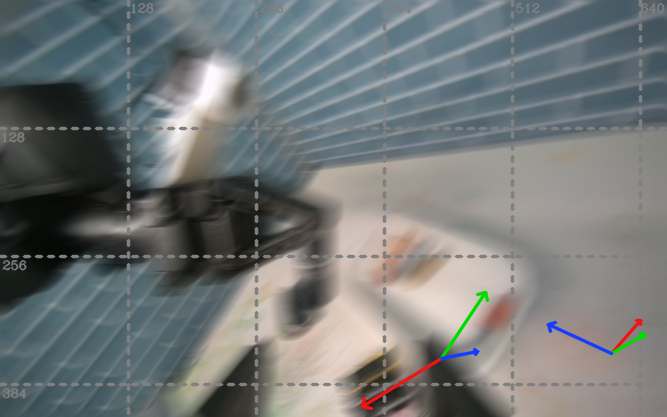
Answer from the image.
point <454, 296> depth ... 0.352m
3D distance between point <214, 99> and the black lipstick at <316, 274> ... 0.136m
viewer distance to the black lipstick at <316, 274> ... 0.190m
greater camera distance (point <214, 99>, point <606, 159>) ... point <606, 159>
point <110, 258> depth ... 0.168m
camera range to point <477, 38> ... 0.381m
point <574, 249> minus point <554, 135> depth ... -0.127m
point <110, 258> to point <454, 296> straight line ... 0.395m
